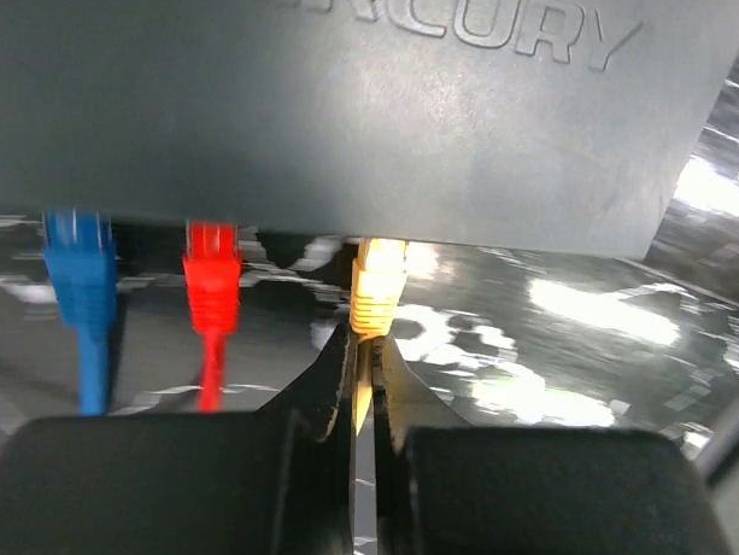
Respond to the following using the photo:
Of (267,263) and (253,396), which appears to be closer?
(267,263)

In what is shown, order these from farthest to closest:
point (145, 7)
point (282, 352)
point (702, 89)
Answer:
1. point (282, 352)
2. point (702, 89)
3. point (145, 7)

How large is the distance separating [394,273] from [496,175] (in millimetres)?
36

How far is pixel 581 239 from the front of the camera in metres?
0.12

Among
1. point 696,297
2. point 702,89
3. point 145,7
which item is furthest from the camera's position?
point 696,297

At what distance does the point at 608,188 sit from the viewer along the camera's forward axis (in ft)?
0.38

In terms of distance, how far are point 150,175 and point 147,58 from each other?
21 mm

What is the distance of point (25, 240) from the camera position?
11.8cm

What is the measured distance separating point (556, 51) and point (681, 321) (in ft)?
0.45

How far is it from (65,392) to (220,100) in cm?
10.6

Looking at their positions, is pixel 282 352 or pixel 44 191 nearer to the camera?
pixel 44 191

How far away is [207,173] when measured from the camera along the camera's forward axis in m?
0.09

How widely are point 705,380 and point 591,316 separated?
8.1 centimetres

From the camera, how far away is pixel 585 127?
0.346ft

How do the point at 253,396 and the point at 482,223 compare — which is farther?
the point at 253,396

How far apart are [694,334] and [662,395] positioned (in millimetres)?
31

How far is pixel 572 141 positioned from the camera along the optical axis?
0.11m

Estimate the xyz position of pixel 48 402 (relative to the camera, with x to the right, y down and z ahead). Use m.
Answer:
(-0.096, 0.037, 0.140)

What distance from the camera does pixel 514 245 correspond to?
4.61 inches

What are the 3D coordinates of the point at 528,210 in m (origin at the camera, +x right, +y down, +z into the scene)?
(0.038, -0.016, 0.113)

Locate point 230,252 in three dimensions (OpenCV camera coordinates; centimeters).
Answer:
(-3.4, -0.6, 11.5)

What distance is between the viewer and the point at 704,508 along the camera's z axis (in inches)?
1.20

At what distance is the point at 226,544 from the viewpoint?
0.03m
